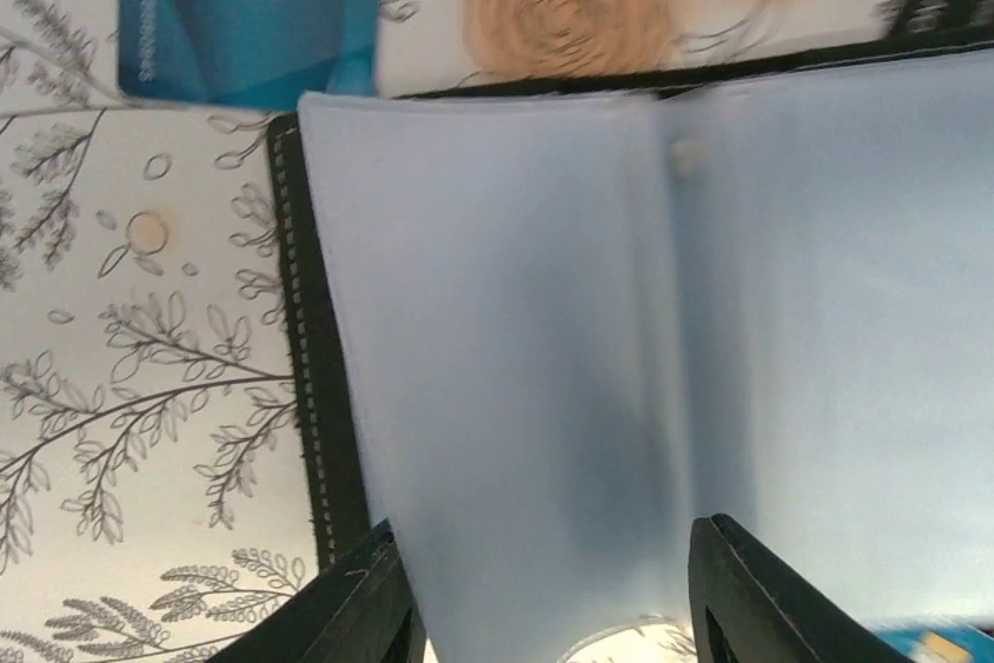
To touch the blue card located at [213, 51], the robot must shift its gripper 2.7 inches to the left, 2.8 inches up and 2.3 inches forward.
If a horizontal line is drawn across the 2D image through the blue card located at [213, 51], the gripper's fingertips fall below it.
